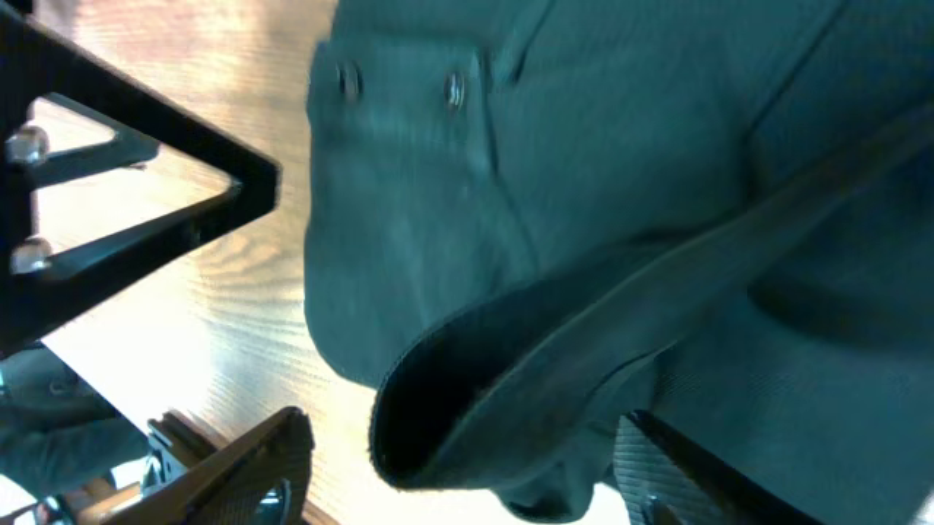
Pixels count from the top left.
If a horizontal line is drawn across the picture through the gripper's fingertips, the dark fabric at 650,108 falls above it.
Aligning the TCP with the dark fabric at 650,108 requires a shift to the right.
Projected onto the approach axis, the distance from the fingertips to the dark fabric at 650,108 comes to 4.6 cm.
